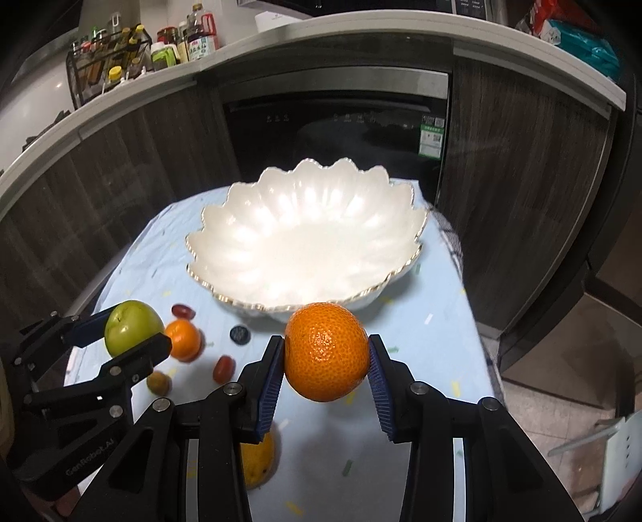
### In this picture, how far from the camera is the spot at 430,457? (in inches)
1.7

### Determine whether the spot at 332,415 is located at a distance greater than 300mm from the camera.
No.

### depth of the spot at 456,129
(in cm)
33.9

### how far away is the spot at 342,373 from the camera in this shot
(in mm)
90

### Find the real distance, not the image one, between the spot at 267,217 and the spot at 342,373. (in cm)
31.6

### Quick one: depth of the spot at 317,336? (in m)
0.097

